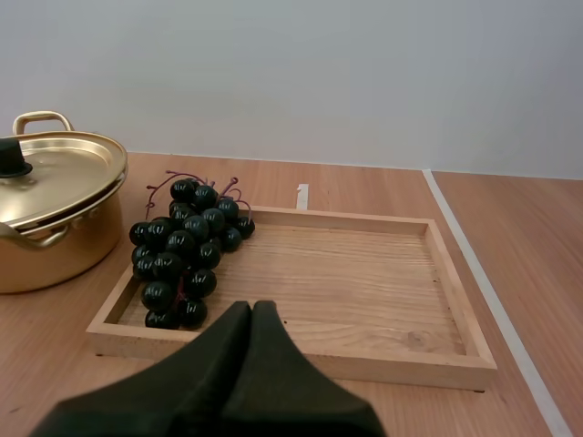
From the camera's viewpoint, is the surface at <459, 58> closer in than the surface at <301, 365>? Nope
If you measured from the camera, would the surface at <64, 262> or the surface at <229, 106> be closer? The surface at <64, 262>
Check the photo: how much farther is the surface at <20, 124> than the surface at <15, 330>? Approx. 9.9 centimetres
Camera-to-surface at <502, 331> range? Approx. 26.7 centimetres
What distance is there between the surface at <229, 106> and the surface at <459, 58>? Approx. 27.6 centimetres
